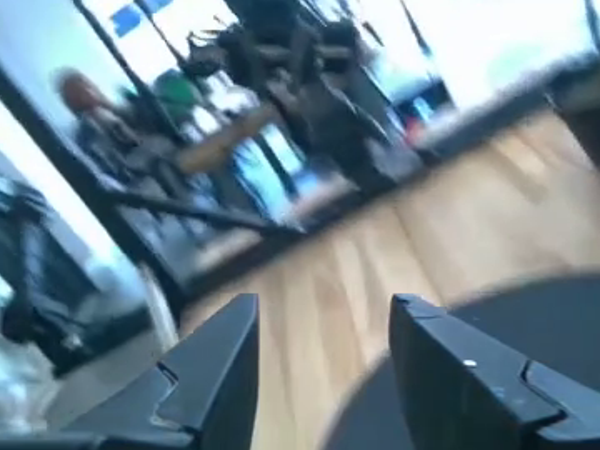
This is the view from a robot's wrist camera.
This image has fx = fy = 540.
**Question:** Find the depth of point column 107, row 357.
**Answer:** 0.906 m

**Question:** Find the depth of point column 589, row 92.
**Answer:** 0.569 m

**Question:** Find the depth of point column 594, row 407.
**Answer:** 0.065 m

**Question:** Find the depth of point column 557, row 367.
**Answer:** 0.430 m

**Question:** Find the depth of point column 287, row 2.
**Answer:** 0.548 m

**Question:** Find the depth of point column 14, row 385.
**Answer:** 2.857 m

